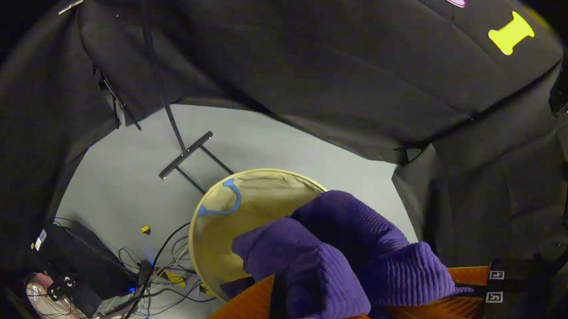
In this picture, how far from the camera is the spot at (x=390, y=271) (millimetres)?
78

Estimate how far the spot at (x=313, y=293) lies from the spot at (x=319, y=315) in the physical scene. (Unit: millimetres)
18

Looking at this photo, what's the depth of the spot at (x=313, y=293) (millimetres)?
73

